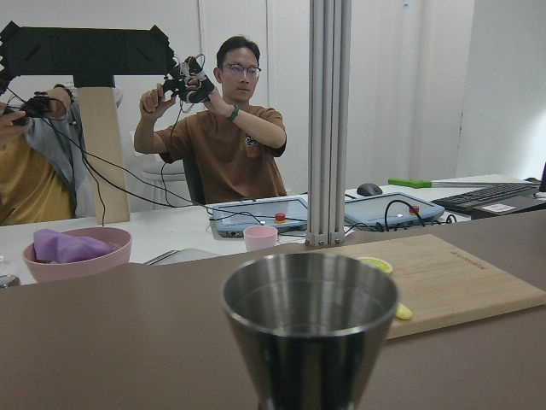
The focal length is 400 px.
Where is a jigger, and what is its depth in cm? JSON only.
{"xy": [310, 315], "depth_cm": 16.8}
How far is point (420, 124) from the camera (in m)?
2.658
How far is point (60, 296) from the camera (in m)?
0.568
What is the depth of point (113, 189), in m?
1.171
